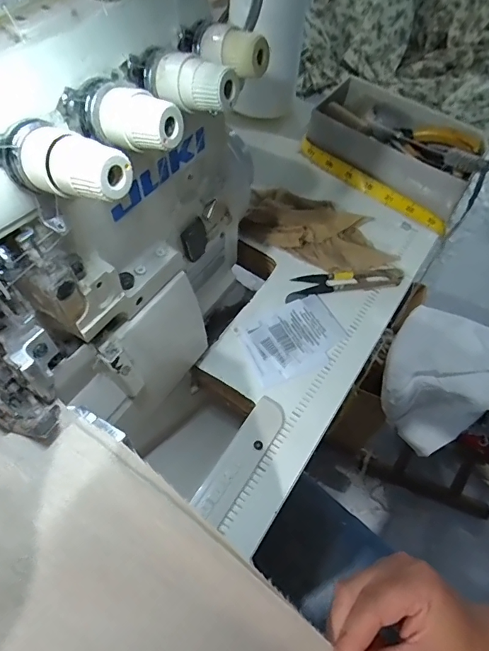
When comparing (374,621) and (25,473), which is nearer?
(25,473)

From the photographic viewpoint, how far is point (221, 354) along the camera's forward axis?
0.354m

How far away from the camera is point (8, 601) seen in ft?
0.582

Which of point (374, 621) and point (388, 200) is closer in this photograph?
point (374, 621)

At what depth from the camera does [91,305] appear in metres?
0.222

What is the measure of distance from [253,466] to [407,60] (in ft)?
7.291

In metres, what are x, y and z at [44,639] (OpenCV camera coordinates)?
(-0.080, 0.126, 0.177)

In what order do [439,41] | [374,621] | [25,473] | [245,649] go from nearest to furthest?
[25,473], [245,649], [374,621], [439,41]

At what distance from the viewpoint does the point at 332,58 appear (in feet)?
6.165

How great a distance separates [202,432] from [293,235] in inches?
8.19

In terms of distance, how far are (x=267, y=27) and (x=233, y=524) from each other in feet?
1.475

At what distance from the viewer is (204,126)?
259 millimetres

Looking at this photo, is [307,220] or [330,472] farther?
[330,472]

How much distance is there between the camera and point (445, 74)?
1860 millimetres

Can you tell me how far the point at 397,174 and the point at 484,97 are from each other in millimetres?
1833

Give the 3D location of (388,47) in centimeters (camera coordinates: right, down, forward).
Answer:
(62.9, -121.2, 193.0)

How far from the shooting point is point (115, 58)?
186mm

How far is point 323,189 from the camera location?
0.495 metres

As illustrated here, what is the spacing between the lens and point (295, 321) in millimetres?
373

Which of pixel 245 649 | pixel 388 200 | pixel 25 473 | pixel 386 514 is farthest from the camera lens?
pixel 386 514

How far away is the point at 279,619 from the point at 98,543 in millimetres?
114

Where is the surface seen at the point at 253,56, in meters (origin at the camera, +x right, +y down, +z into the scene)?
(0.004, -0.122, 0.203)

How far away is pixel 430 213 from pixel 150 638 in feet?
1.432
